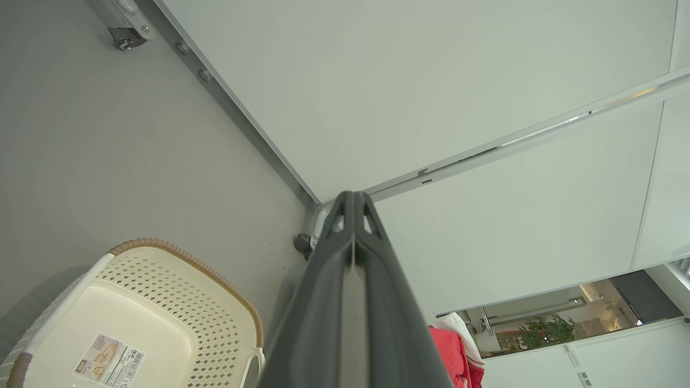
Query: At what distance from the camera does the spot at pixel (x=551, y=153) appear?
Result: 86.1 cm.
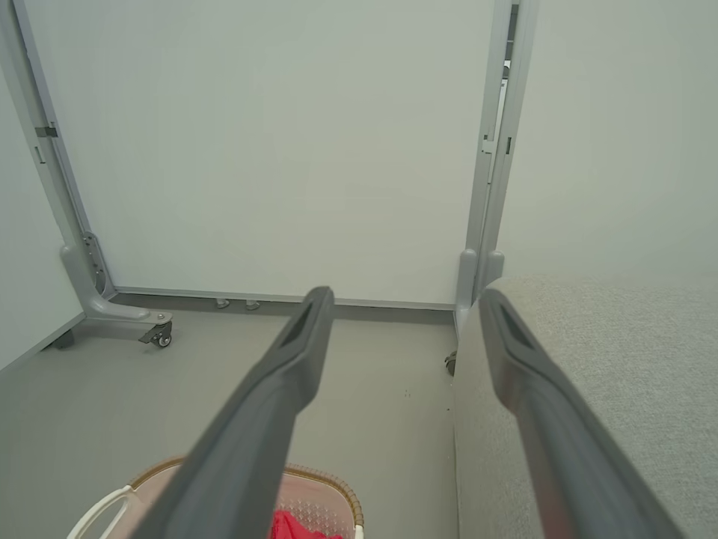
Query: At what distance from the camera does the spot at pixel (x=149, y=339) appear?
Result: 91.4 cm.
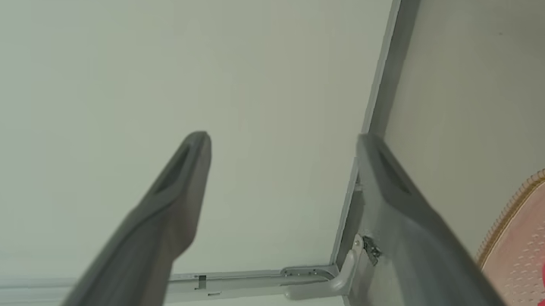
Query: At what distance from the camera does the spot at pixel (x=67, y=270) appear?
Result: 107.9 cm.
